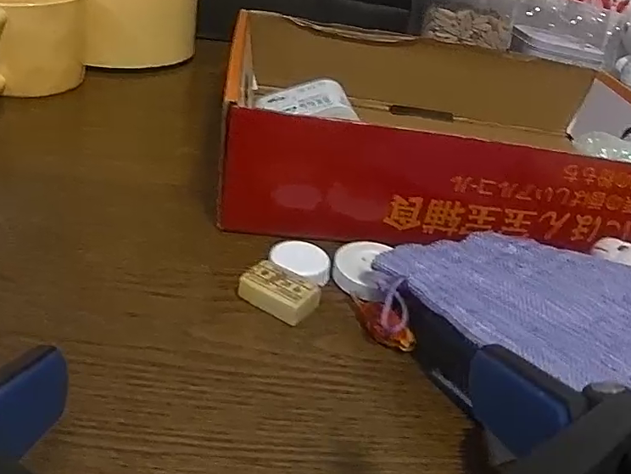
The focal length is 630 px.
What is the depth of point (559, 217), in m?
0.33
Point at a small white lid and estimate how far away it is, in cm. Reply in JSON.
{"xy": [304, 262], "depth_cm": 29.8}
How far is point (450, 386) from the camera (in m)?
0.24
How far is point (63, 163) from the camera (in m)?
0.38
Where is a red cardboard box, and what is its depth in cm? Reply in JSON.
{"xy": [460, 146], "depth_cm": 30.3}
